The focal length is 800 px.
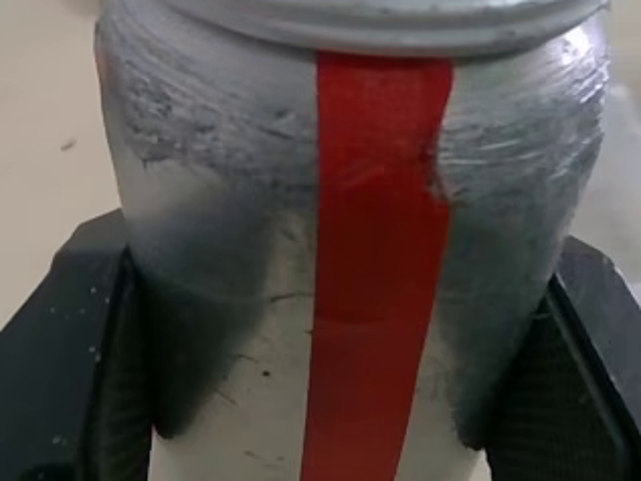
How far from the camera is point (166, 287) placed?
7.1 cm

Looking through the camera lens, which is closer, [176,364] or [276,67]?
[276,67]

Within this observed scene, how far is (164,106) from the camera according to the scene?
6.0 cm

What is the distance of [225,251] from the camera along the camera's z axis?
2.50 inches

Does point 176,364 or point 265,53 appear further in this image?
point 176,364

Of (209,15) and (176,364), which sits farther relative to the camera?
(176,364)

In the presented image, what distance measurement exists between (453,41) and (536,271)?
0.079 ft

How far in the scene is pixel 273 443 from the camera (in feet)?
0.250

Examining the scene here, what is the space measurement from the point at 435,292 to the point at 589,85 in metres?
0.020

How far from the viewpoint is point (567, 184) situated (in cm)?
6.5

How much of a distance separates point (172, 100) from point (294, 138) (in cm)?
1.0

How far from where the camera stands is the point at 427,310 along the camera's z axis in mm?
66

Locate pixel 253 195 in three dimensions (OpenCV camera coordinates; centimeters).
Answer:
(-0.5, -0.3, 5.9)

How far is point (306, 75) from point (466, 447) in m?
0.047

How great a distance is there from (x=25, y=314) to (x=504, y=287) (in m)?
0.041

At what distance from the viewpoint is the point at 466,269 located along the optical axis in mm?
64

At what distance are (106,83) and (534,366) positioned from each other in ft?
0.153

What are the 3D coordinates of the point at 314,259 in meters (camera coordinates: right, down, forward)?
(-0.001, 0.001, 0.062)

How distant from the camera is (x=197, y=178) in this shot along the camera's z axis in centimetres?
6.1

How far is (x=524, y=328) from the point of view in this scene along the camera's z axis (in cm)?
7.6

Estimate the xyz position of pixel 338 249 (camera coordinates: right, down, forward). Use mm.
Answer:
(1, 1, 61)
